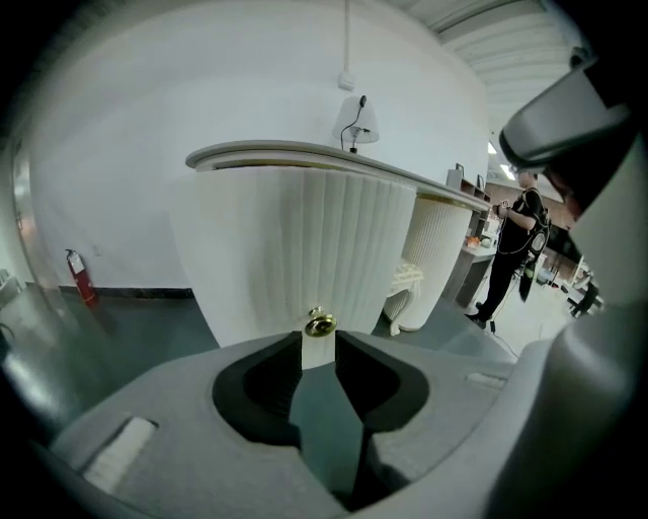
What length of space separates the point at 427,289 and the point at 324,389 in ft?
2.15

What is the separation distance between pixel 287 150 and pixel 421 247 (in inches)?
26.58

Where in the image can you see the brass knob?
(319, 323)

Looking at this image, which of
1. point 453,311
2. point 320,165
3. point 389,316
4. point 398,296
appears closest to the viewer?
point 320,165

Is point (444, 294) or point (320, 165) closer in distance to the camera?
point (320, 165)

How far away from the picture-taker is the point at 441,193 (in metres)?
0.40

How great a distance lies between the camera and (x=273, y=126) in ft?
1.99

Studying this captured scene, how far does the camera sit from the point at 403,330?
2.668 ft

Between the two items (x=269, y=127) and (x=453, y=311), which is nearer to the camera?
(x=269, y=127)

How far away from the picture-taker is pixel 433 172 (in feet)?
3.15

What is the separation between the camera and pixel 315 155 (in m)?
0.23

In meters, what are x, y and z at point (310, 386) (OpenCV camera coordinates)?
(-0.046, 0.540, 0.524)

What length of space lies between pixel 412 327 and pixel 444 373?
3.172ft

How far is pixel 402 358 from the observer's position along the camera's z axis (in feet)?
0.20

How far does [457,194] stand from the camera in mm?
397

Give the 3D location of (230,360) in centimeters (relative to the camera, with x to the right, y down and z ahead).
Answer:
(-4.6, 5.2, 6.2)

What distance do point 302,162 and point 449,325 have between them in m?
1.27

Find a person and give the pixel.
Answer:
[516, 247]

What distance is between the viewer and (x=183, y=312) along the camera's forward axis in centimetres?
73.8
